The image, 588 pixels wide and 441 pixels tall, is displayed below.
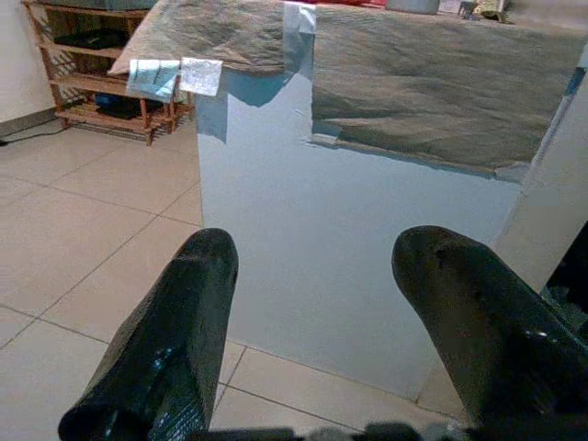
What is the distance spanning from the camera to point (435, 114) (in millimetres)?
527

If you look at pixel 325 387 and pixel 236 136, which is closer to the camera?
pixel 236 136

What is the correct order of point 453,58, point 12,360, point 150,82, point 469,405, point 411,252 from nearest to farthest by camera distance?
1. point 469,405
2. point 411,252
3. point 453,58
4. point 150,82
5. point 12,360

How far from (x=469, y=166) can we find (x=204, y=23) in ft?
1.48

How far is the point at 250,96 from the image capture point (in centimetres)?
61.1

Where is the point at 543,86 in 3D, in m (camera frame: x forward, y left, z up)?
(0.469, -0.314, 0.163)

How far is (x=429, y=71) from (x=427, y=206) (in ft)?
0.72

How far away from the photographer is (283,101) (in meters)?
0.60

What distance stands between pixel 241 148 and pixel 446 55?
0.36 meters

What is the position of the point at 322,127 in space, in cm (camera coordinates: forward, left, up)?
(59.5, -4.4, 14.1)

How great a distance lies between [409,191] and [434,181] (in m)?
0.04

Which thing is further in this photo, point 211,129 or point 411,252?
point 211,129

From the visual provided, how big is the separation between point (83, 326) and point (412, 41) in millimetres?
1017

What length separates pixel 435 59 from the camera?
1.604 feet

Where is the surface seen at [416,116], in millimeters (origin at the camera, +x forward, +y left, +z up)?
(536, -175, 144)

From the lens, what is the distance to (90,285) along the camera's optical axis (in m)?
1.09

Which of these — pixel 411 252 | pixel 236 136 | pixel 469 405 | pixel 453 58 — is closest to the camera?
pixel 469 405

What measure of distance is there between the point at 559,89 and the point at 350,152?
0.29 meters

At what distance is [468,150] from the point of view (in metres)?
0.54

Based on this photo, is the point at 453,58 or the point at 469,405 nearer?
the point at 469,405

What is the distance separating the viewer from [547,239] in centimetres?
57.6

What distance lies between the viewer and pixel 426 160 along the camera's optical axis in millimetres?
572

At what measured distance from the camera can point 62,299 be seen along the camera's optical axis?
1.05 m
